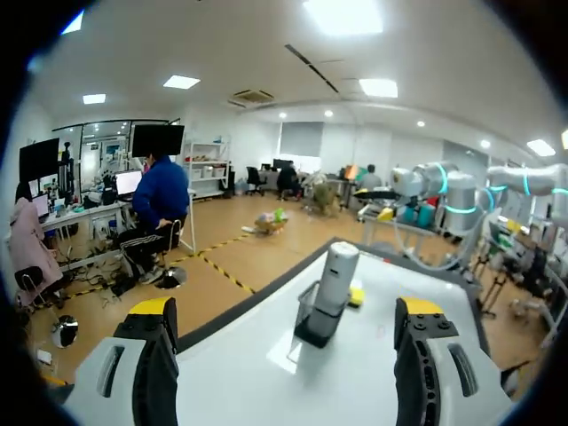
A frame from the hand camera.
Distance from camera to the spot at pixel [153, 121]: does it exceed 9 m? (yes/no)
No
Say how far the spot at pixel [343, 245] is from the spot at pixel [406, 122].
4.7 m
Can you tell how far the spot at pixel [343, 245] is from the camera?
0.3 m
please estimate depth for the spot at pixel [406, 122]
3.4 m
